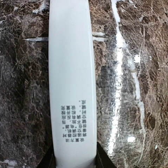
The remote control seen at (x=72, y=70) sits 0.07 m from the gripper's fingertips.
